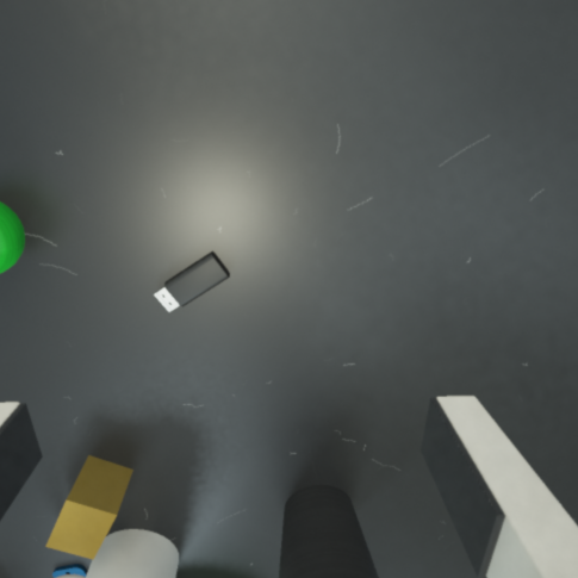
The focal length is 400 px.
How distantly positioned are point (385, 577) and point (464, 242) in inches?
12.63

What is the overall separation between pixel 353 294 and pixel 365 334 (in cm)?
3.0

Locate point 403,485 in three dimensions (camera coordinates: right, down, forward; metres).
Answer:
(0.091, 0.157, 0.324)

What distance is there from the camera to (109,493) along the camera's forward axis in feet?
0.912

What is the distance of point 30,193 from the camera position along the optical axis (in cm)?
21.6

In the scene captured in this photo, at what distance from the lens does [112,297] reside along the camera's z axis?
0.800 ft

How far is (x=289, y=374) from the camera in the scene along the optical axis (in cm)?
27.4

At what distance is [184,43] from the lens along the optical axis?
0.192 metres

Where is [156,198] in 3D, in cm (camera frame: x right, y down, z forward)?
(-7.3, -5.0, 22.1)

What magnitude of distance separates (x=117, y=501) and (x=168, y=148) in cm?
23.8

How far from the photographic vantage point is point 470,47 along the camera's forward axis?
20.0 cm

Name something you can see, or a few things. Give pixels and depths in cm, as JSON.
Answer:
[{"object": "cup", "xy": [327, 563], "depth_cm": 25.7}, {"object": "plug", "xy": [193, 281], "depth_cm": 23.3}, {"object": "block", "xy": [91, 508], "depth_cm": 26.5}]

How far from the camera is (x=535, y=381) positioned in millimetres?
288

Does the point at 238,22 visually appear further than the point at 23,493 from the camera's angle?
No

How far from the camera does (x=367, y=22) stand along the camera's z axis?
0.193 metres

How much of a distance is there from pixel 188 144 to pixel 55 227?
0.296 feet
